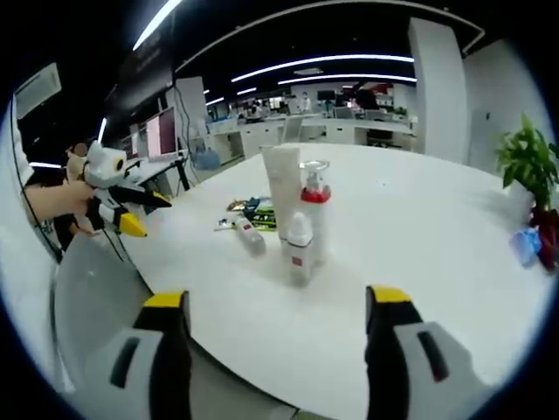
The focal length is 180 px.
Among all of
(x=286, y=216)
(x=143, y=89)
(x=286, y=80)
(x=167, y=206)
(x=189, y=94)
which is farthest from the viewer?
(x=286, y=80)

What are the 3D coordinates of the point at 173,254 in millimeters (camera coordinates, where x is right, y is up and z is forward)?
(-237, -103, 360)

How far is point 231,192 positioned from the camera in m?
0.616

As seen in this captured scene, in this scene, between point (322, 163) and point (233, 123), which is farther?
point (233, 123)

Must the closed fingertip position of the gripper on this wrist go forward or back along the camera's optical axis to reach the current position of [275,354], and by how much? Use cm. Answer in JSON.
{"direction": "forward", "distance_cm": 4.3}

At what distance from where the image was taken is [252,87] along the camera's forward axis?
4.804 meters

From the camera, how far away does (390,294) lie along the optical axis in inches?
2.87

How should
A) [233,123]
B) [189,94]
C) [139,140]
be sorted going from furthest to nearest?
[189,94] > [233,123] > [139,140]

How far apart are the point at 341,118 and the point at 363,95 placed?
1.070 meters

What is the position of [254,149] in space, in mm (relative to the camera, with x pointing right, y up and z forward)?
(-393, 1021, 3004)

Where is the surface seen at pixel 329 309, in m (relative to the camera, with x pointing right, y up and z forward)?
(0.072, -0.138, 0.218)

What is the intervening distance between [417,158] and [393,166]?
0.926ft

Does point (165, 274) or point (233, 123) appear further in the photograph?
point (233, 123)

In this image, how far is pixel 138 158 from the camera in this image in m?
1.192

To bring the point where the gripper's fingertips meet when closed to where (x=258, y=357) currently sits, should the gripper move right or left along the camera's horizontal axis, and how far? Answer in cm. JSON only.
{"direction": "left", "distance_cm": 3.4}

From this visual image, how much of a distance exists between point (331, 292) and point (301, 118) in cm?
228.6

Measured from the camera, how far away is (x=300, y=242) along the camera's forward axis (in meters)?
0.223

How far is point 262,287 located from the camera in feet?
0.883

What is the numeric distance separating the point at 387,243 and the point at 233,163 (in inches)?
148.27

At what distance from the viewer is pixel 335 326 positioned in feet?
0.632

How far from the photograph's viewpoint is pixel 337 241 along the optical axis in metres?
0.336

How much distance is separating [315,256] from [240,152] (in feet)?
13.323

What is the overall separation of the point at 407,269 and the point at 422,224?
15.5 centimetres

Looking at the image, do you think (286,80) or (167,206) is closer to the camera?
(167,206)

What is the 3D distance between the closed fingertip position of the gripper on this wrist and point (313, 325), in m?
0.126

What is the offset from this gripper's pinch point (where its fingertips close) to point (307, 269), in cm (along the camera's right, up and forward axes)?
(3.1, -2.9, 11.9)

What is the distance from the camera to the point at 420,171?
0.578 meters
